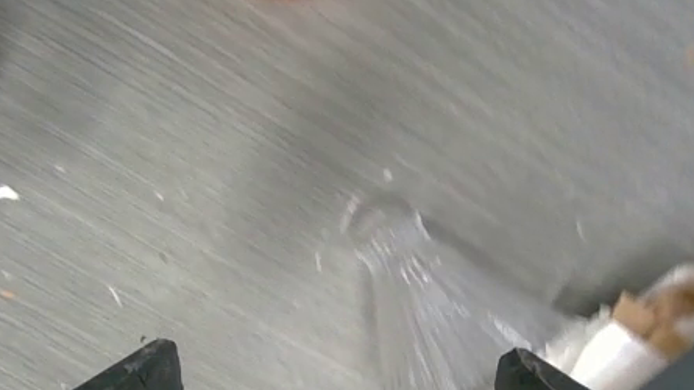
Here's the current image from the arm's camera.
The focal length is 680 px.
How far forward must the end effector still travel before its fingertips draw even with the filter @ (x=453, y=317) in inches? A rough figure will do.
In the pointing direction, the distance still to close between the jaws and the filter @ (x=453, y=317) is 4 inches.
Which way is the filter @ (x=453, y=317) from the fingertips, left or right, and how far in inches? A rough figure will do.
The left/right gap between the gripper fingers and the filter @ (x=453, y=317) measures 2 inches right.
